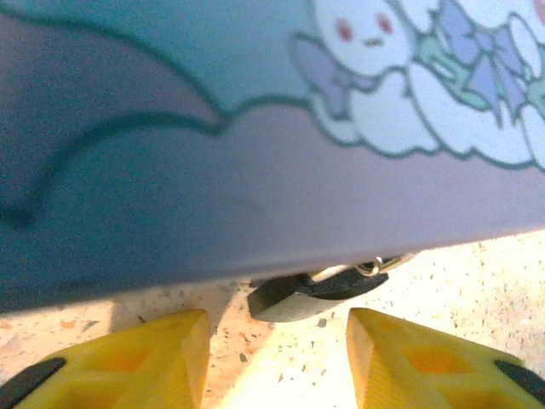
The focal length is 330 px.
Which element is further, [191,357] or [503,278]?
[503,278]

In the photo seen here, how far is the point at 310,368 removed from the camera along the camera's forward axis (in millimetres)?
110

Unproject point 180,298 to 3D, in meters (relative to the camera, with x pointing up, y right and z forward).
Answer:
(-0.026, -0.026, 0.092)

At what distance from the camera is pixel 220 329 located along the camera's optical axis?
0.318 feet

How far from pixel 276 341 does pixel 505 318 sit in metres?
0.138

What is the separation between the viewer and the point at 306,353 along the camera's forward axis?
0.361 feet

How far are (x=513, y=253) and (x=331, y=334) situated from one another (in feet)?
0.438

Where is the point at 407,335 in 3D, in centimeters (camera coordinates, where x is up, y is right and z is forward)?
(-2.9, 3.0, 7.2)

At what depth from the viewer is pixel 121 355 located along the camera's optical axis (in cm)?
7.1

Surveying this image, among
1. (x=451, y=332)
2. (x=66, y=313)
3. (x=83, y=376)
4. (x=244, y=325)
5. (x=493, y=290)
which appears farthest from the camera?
(x=493, y=290)

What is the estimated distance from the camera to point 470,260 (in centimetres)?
16.2

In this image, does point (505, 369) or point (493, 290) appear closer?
point (505, 369)

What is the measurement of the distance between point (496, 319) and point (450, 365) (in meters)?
0.129

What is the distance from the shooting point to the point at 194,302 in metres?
0.094

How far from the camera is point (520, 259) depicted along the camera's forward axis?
18.6 centimetres

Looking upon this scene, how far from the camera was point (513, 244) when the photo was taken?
18.4cm

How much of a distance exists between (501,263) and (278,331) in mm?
139

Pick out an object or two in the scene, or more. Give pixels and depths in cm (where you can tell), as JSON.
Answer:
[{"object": "padlock", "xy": [317, 288]}, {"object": "tin", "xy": [255, 187]}, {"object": "table", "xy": [451, 281], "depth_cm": 15.3}]
